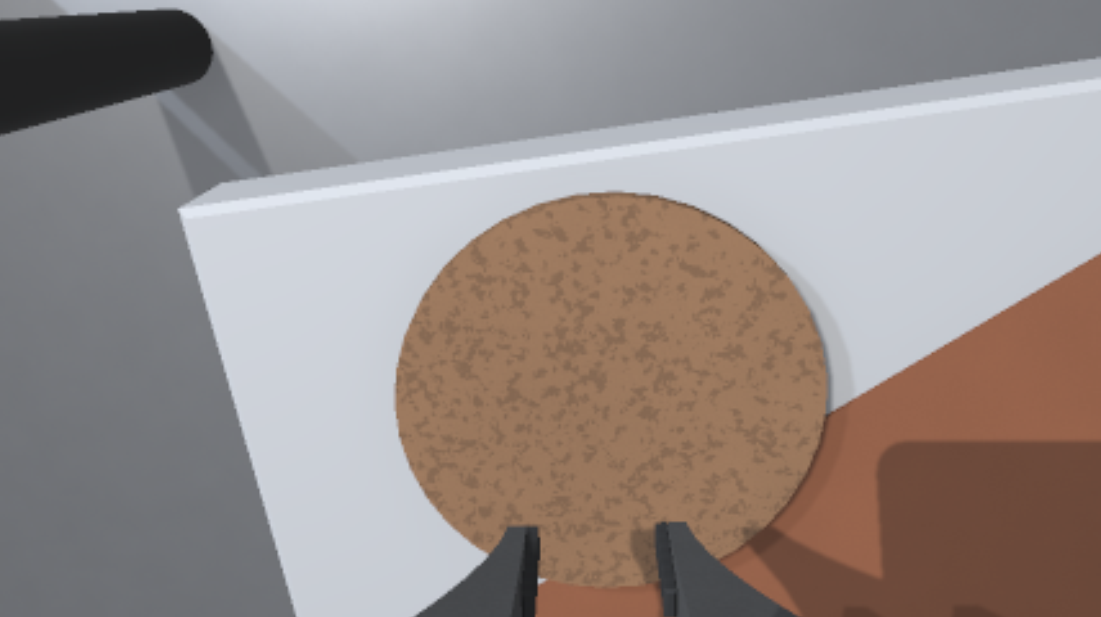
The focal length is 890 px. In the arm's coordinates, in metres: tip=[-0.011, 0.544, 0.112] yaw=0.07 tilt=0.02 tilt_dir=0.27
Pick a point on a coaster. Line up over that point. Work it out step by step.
Coaster: pixel (610, 384)
Spot straight below the gripper: (589, 415)
Gap right in the picture ≈ 0.005 m
Gap up in the picture ≈ 0.008 m
Picture right, in the arm's axes = (cos(yaw), sin(yaw)) = (cos(0.07), sin(0.07)) = (0.998, 0.070)
Picture up, in the arm's axes = (-sin(yaw), cos(yaw)) = (-0.070, 0.998)
Move = gap right × picture right + gap up × picture up = 0.005 × (0.998, 0.070) + 0.008 × (-0.070, 0.998) = (0.004, 0.008) m
Target = tip + move = (-0.011, 0.544) + (0.004, 0.008) = (-0.007, 0.552) m
Distance to move = √(0.004² + 0.008²) = 0.009 m
Lined up before the move (within 0.02 m)? 0.009 < 0.02, so yes
